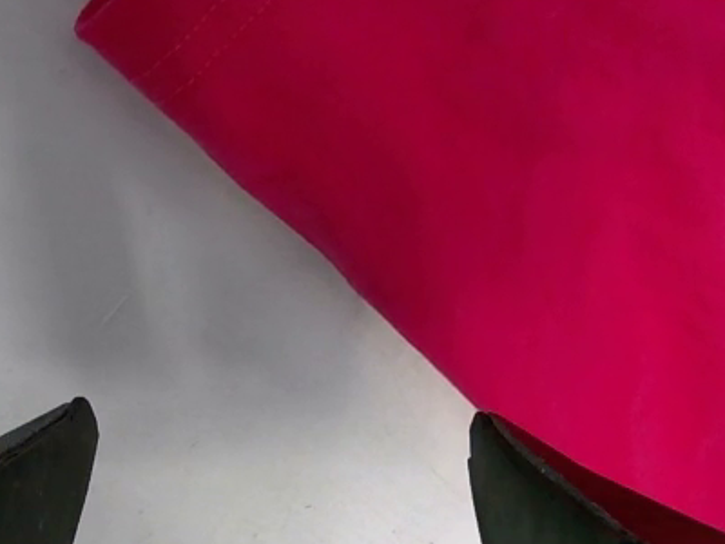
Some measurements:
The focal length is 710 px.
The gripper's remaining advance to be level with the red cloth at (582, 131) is 3.3 inches.
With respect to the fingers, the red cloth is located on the right.
